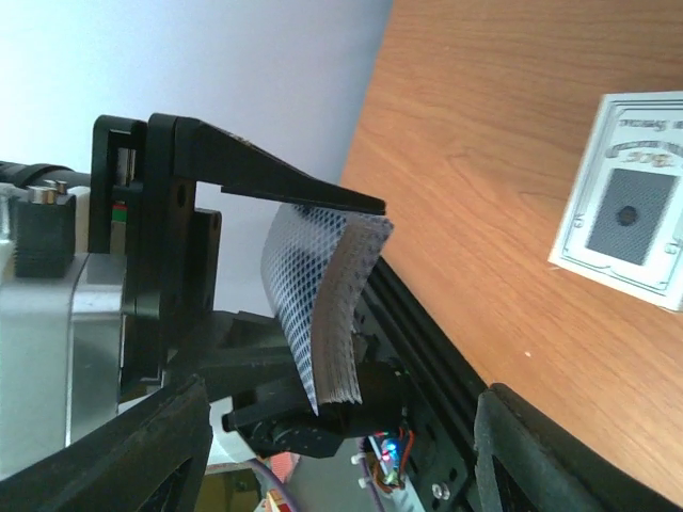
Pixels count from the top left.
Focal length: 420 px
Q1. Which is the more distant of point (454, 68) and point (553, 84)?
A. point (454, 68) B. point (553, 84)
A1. A

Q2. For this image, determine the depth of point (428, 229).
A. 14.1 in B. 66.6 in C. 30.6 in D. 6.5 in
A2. A

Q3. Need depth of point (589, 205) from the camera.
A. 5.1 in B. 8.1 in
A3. B

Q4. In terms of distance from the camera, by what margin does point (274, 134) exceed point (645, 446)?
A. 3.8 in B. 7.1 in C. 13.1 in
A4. C

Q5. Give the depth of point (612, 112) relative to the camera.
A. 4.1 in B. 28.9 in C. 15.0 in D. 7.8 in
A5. D

